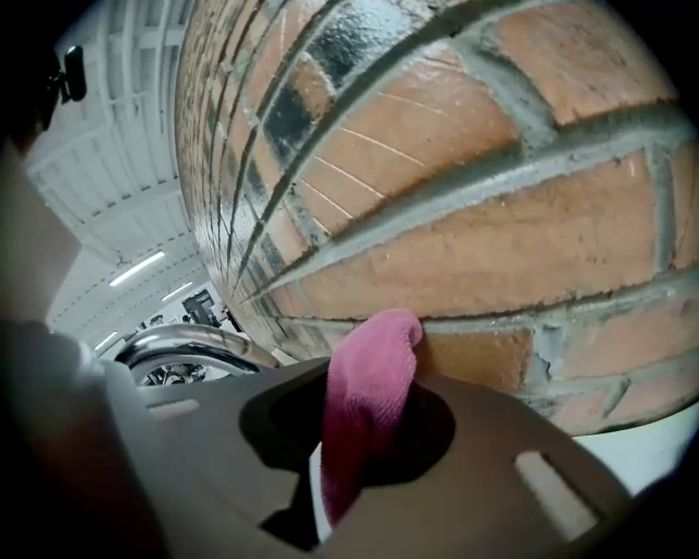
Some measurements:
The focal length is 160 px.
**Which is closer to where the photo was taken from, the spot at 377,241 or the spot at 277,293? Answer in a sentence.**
It looks like the spot at 377,241 is nearer.

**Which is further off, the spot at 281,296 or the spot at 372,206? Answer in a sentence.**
I think the spot at 281,296.

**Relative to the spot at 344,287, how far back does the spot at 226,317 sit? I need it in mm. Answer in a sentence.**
The gap is 2703mm.

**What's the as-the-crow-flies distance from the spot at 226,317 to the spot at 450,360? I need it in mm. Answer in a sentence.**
I'd say 3829mm.

